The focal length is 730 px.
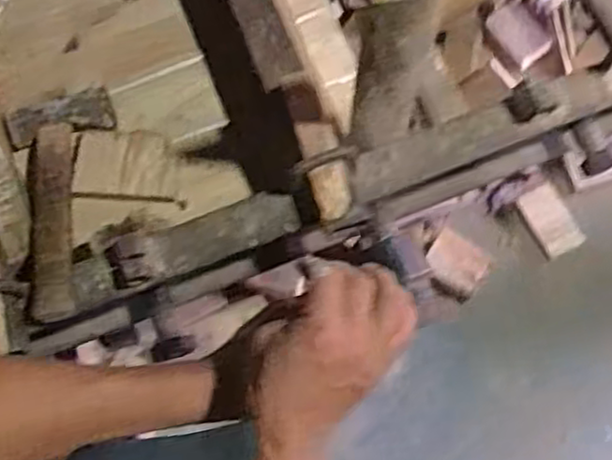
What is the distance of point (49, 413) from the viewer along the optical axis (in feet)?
1.594

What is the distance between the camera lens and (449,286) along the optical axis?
147.9cm

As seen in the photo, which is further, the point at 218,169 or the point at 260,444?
the point at 218,169

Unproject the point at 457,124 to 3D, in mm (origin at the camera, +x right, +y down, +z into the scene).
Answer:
(165, -114, 785)

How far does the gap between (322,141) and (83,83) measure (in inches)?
13.97

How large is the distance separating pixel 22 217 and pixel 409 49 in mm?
471

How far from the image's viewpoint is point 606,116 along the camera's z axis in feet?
2.947

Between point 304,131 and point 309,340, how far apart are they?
12.16 inches

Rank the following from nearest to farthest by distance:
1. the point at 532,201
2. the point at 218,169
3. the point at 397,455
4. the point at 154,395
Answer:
the point at 154,395
the point at 218,169
the point at 397,455
the point at 532,201

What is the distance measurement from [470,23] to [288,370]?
1.320 m

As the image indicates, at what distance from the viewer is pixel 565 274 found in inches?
60.77

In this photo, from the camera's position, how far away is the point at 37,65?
91.8cm

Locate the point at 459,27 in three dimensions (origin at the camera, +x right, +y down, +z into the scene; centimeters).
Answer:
(34.4, -45.2, 162.1)

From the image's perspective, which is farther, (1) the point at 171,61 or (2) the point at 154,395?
(1) the point at 171,61

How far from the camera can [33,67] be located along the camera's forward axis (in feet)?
3.010

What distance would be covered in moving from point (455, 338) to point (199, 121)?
876 millimetres

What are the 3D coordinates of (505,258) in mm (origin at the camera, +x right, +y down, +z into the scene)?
(432, 62, 1565)

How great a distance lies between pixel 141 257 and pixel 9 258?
0.506 ft

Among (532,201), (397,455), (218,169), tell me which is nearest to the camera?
(218,169)

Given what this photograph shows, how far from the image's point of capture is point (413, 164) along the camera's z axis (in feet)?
2.565

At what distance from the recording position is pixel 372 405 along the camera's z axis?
1.475 meters

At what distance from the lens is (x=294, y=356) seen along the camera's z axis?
1.546 ft

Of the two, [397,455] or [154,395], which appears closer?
[154,395]
